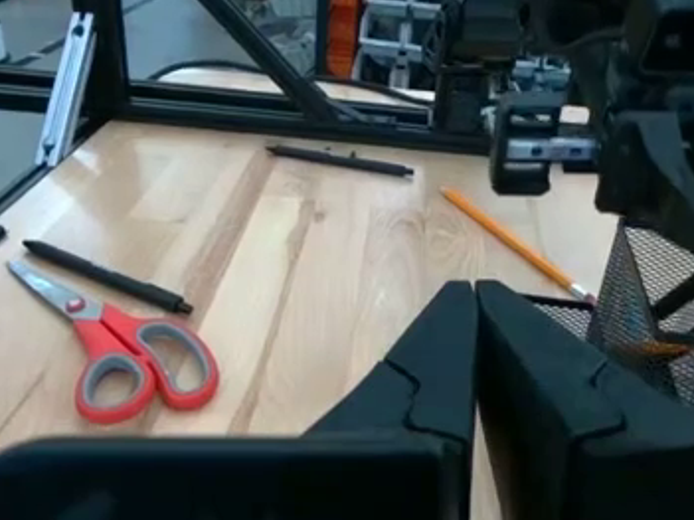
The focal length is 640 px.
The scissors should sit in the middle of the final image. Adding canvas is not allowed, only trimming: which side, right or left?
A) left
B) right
B) right

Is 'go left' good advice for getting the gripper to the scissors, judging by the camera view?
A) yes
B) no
A) yes

